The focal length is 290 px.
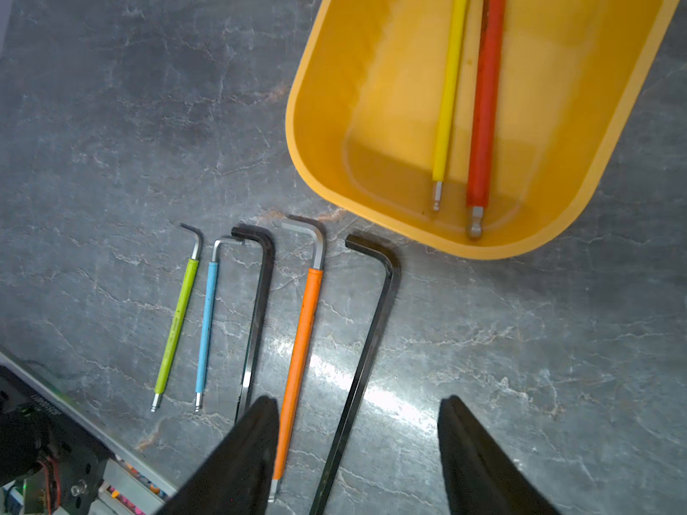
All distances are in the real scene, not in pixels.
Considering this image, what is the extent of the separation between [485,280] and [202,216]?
24.5 cm

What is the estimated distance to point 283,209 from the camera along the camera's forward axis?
0.246 m

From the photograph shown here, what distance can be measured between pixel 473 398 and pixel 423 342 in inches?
1.88

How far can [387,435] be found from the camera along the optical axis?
0.712 feet

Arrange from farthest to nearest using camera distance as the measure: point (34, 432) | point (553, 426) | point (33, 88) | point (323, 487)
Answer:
point (33, 88), point (34, 432), point (323, 487), point (553, 426)

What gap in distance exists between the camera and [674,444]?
0.167 m

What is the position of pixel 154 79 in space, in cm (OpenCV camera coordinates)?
(-18.8, -16.6, 29.1)

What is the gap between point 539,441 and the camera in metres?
0.188

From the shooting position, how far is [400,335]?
215 mm

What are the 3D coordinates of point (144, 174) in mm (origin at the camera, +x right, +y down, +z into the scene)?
(-198, -77, 293)

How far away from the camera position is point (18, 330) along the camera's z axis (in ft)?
1.145

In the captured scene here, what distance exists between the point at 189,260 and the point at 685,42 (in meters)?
0.381

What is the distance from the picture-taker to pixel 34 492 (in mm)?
317

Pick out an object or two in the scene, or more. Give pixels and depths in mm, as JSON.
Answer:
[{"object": "red-sleeved hex key", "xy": [483, 133], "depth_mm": 186}, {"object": "yellow-sleeved hex key", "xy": [446, 112], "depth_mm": 200}, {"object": "orange-sleeved hex key", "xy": [302, 348], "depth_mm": 228}, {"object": "yellow storage box", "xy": [320, 133], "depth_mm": 194}, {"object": "longer black hex key", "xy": [367, 348], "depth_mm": 215}]

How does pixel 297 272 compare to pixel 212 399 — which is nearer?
pixel 297 272

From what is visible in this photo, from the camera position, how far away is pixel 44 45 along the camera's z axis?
34.4 centimetres

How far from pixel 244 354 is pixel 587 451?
25.5 centimetres

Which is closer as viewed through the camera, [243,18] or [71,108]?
[243,18]
